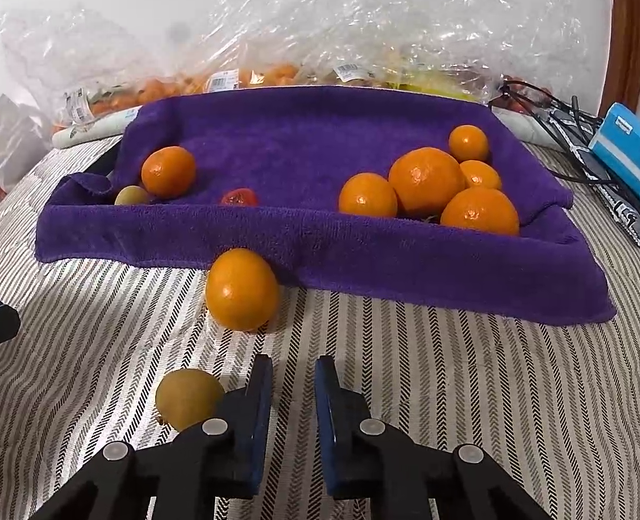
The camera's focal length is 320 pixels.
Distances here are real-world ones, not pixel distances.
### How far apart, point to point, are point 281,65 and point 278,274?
~330 millimeters

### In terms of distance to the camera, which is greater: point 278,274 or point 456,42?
point 456,42

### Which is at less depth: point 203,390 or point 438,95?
point 203,390

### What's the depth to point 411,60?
~297 millimeters

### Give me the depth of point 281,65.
~360 millimeters

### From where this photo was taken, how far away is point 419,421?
~110 millimeters

